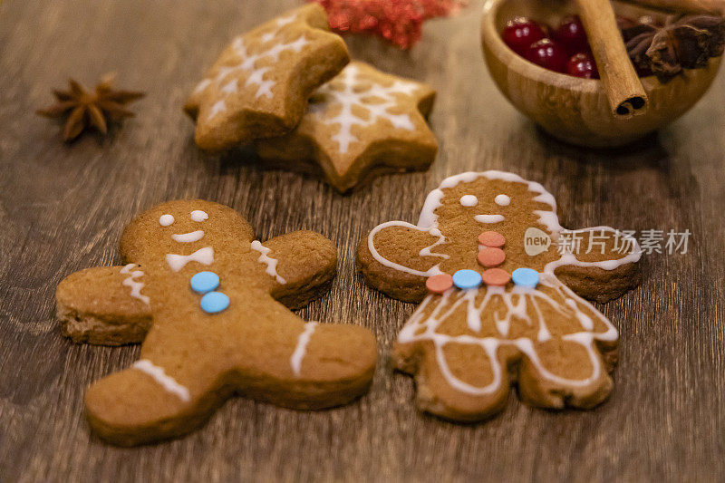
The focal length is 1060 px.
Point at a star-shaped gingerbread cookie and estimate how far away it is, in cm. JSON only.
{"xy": [359, 129], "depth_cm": 31.7}
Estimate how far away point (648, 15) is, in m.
0.34
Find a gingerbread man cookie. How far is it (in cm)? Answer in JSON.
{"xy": [211, 322], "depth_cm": 26.6}
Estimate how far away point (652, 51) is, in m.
0.29
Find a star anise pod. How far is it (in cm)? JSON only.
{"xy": [90, 106], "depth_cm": 34.5}
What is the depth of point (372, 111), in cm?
32.4
